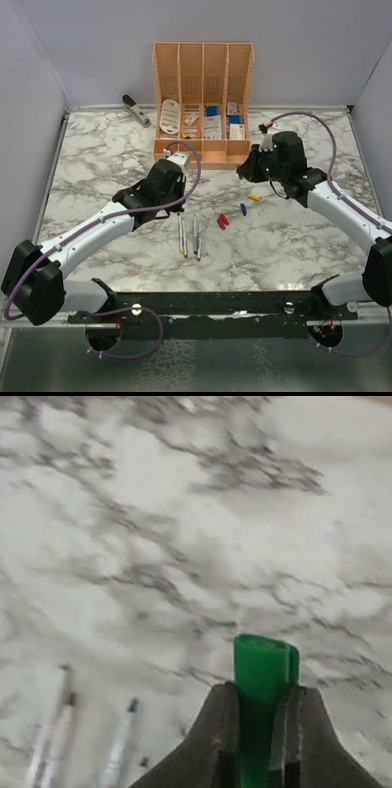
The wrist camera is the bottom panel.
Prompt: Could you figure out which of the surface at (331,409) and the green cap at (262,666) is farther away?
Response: The surface at (331,409)

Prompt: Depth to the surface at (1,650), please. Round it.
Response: Approximately 41 centimetres

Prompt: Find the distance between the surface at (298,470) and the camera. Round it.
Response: Approximately 33 centimetres

